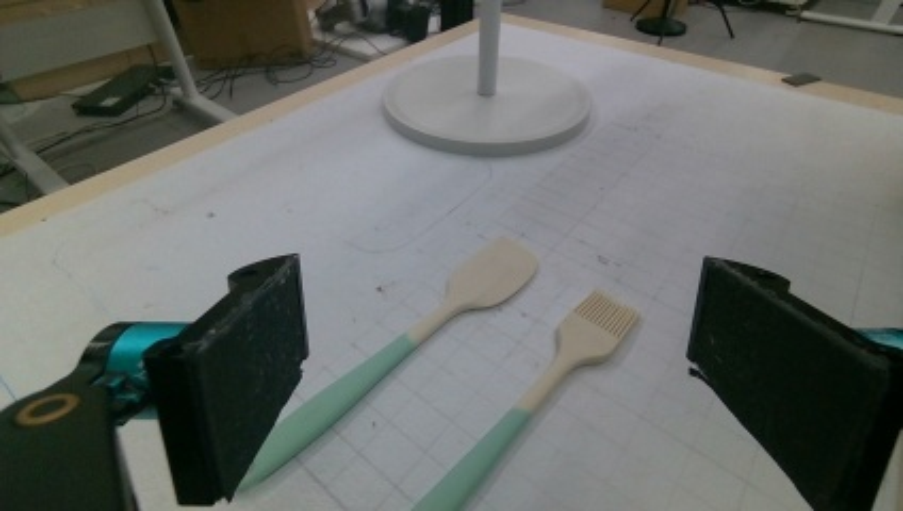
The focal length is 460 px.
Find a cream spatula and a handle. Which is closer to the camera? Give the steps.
Cream spatula: at (493, 273), depth ≈ 29.4 cm
Handle: at (318, 414), depth ≈ 22.0 cm
Compare the depths: 22.0 < 29.4
Closer to the camera: handle
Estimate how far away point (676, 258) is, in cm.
30.6
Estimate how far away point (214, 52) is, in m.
2.079
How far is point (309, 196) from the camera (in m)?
0.358
